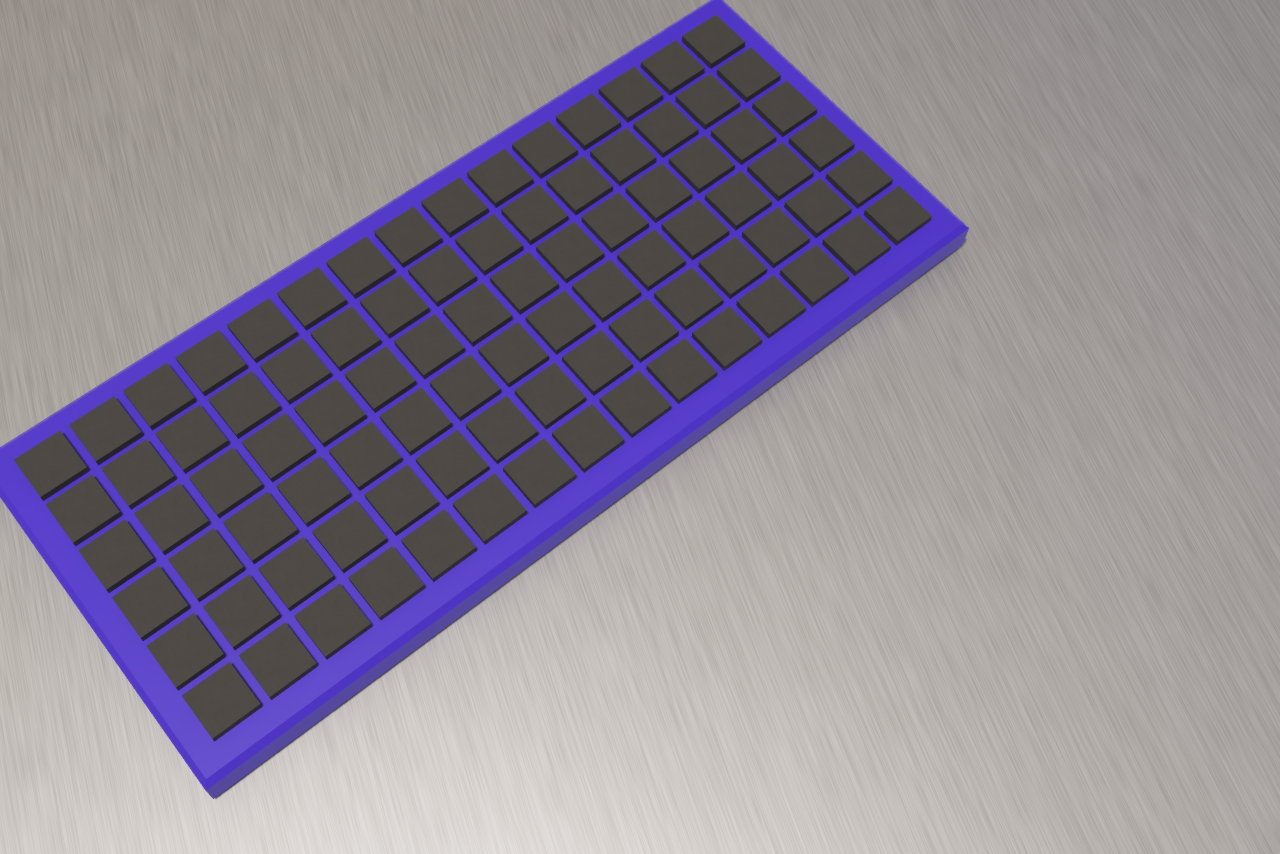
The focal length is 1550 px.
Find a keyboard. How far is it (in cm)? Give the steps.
Location: (461, 383)
Opposite edges: (95, 631), (822, 93)
Span in pixels = √((822 - 95)² + (631 - 93)²) = 904 px
Actual span ≈ 29.9 cm
Distance from the camera = focal length × actual span / span in pixels = 1550 × 29.9 / 904 = 51.3 cm
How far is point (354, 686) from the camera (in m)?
0.45
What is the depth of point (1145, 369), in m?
0.51
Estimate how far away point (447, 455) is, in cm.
47.4
